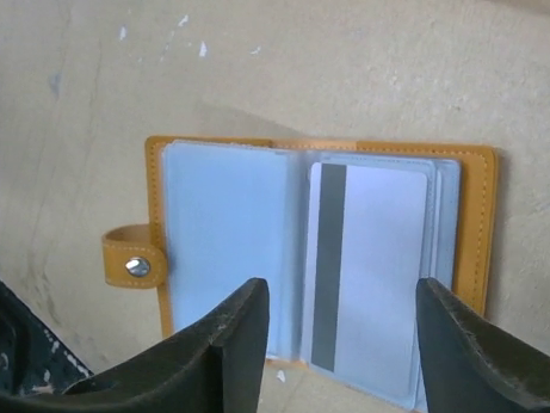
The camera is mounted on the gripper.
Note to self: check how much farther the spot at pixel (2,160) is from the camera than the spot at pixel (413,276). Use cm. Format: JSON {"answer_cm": 25.6}
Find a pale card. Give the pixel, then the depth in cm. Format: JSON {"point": [375, 273], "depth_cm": 19.4}
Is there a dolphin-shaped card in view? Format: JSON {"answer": false}
